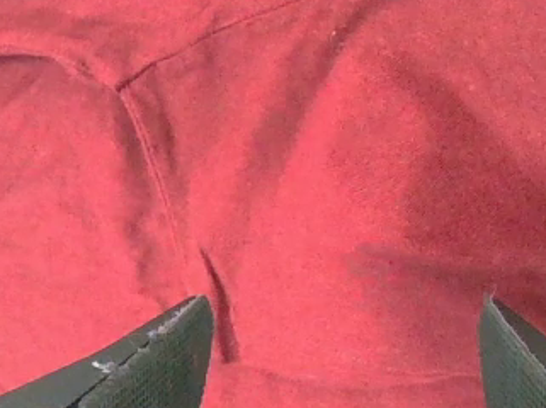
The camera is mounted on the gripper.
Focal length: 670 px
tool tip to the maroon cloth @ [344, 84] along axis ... 9 cm.
